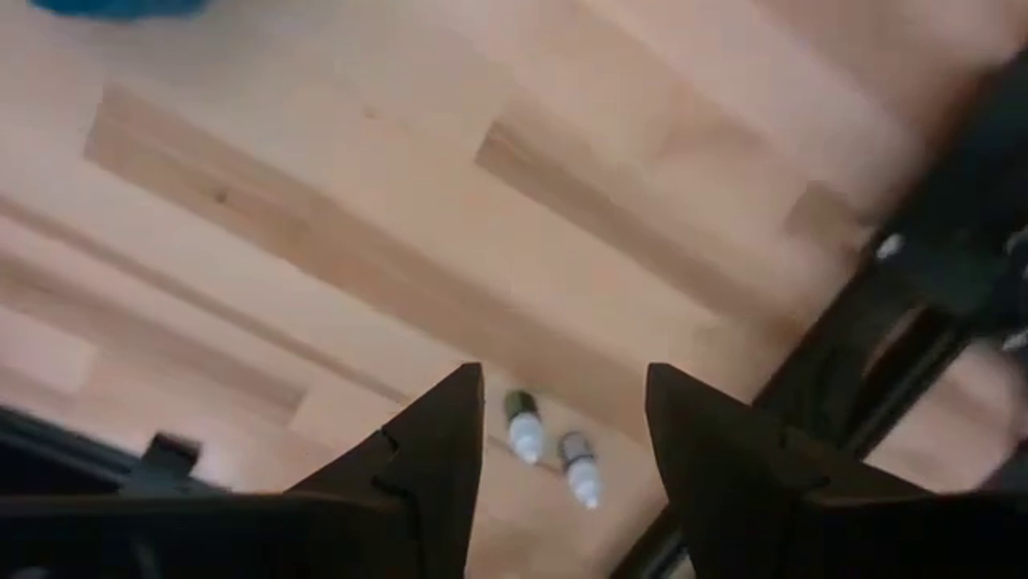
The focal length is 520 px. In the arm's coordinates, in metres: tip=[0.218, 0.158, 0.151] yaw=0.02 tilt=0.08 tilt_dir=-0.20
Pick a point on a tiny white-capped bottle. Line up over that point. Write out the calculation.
Tiny white-capped bottle: at (526, 435)
Going straight down, the gripper lands at: (512, 207)
Error right in the image: about 0.005 m
Error up in the image: about -0.108 m
Image right, in the arm's axes = (cos(yaw), sin(yaw)) = (cos(0.02), sin(0.02)) = (1.000, 0.020)
Image up, in the arm's axes = (-sin(yaw), cos(yaw)) = (-0.020, 1.000)
Move = error right * image right + error up * image up = 0.005 * (1.000, 0.020) + (-0.108) * (-0.020, 1.000) = (0.007, -0.108) m
Target = tip + move = (0.218, 0.158) + (0.007, -0.108) = (0.225, 0.050) m
Distance to move = sqrt(0.007^2 + (-0.108)^2) = 0.108 m
Lined up already (within 0.02 m)? 0.108 >= 0.02, so no
